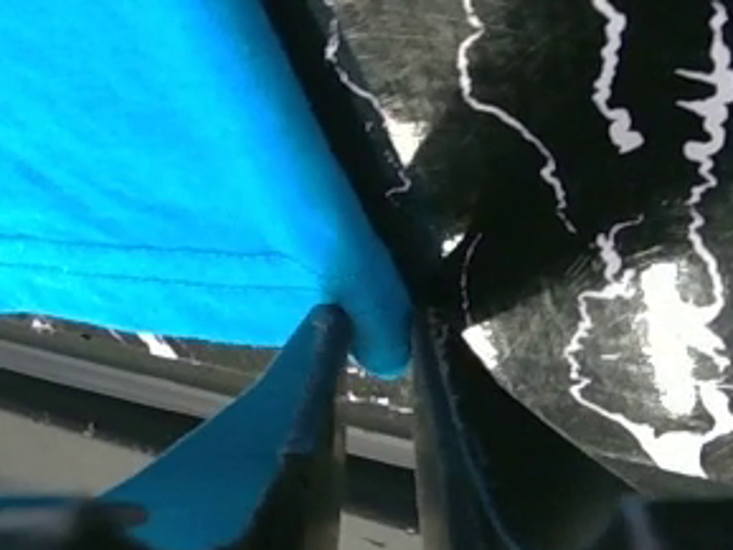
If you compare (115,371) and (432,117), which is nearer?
(432,117)

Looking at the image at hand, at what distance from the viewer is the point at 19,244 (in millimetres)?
188

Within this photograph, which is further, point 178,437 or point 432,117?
point 178,437

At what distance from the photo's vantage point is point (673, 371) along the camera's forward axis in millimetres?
134

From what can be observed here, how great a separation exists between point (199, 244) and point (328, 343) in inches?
1.64

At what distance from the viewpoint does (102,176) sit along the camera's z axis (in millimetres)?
158

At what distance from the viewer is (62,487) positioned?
303mm

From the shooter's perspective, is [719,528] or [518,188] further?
[518,188]

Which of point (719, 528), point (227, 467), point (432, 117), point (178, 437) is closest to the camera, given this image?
point (719, 528)

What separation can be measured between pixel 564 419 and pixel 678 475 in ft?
0.062

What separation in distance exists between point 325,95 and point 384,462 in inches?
4.01

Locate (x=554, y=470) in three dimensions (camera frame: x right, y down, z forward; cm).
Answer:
(1.6, 1.7, 8.6)

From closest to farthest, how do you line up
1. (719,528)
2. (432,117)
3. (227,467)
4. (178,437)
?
(719,528) < (227,467) < (432,117) < (178,437)

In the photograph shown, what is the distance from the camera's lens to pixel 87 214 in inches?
6.66

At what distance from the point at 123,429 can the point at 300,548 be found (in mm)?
183

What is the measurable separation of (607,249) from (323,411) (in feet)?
0.139

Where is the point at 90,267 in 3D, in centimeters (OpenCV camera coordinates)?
(-5.0, -0.2, 18.2)

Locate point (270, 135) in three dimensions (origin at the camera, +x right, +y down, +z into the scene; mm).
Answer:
(-12, -18, 128)

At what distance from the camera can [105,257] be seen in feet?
0.581

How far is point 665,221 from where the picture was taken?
11.5 cm

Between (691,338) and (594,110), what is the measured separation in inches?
1.46

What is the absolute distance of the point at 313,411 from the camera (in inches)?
4.05

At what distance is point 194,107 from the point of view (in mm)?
131
